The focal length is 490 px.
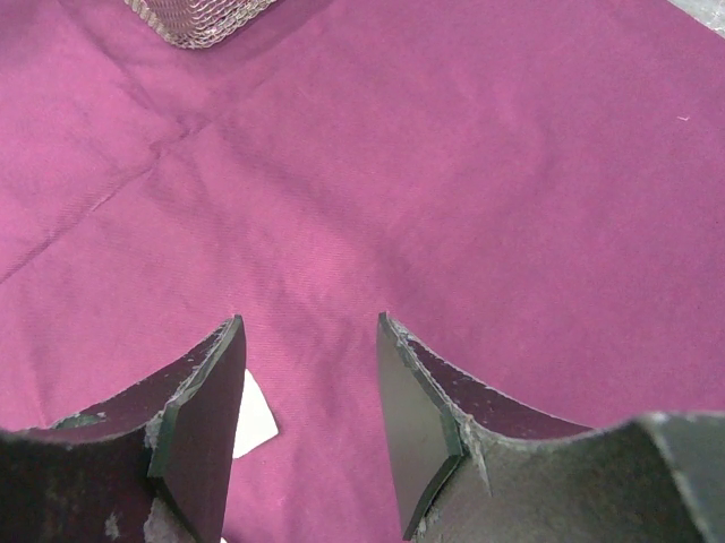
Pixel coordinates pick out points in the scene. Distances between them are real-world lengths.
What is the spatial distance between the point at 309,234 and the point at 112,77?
185mm

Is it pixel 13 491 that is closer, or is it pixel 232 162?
pixel 13 491

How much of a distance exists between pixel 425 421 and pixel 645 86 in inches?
12.82

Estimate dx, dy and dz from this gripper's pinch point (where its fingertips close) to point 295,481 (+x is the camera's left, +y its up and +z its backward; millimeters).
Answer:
(20, -94, -106)

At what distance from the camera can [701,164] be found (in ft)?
1.017

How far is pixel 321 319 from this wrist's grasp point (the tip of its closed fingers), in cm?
13.2

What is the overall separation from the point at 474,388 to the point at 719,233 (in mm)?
276

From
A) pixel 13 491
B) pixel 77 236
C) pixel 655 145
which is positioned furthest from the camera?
pixel 655 145

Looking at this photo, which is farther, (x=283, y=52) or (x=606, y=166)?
(x=283, y=52)

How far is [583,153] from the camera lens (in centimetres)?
31.1

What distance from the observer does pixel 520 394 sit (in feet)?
0.886

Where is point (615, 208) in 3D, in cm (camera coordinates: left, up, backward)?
(-14.7, 3.7, -30.1)

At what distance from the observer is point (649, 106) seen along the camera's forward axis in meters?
0.321

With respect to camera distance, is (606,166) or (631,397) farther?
(606,166)

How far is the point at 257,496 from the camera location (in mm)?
252

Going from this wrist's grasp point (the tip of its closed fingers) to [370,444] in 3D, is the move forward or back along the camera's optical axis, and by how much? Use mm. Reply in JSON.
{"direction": "forward", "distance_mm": 113}

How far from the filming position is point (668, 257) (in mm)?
293

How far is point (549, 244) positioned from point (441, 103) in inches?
4.43

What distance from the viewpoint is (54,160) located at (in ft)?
1.007

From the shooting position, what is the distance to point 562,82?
32.6cm

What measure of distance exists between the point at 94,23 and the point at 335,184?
223mm

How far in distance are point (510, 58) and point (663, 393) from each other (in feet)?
0.725

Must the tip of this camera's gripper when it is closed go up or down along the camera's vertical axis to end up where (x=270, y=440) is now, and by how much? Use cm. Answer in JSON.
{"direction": "down", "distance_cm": 7.4}

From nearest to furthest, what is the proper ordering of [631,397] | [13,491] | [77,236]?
[13,491] → [631,397] → [77,236]

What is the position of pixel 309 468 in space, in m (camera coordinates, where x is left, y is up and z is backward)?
(0.028, -0.105, -0.257)

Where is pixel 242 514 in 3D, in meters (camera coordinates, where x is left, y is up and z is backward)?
(0.063, -0.127, -0.250)

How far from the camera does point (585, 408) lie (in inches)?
10.59
